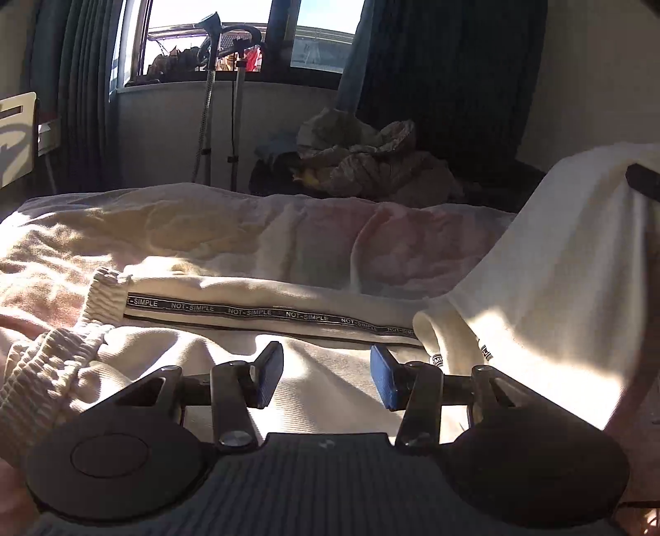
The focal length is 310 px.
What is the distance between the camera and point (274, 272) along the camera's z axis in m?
0.354

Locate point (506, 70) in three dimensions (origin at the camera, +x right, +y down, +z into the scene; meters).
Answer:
(1.082, -1.232, 1.315)

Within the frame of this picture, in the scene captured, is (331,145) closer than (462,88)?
Yes

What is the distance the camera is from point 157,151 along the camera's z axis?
134.7 centimetres

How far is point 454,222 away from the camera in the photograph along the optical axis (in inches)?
22.47

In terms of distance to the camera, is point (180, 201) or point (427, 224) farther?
point (427, 224)

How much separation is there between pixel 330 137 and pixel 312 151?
4.34 inches

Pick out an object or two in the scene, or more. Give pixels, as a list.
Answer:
- cream sweatpants [256, 313]

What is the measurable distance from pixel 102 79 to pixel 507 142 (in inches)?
92.71

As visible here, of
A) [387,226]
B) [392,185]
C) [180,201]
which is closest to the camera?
[180,201]

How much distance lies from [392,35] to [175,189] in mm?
1400

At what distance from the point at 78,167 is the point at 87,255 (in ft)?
4.805

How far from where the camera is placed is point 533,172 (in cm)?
142.1

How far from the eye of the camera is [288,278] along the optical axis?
354mm

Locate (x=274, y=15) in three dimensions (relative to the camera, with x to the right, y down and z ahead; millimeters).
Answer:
(-268, -1347, 1161)

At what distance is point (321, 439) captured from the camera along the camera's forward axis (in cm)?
6.2

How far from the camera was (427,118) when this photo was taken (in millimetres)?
1459

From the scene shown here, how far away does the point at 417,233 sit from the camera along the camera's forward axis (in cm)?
51.3
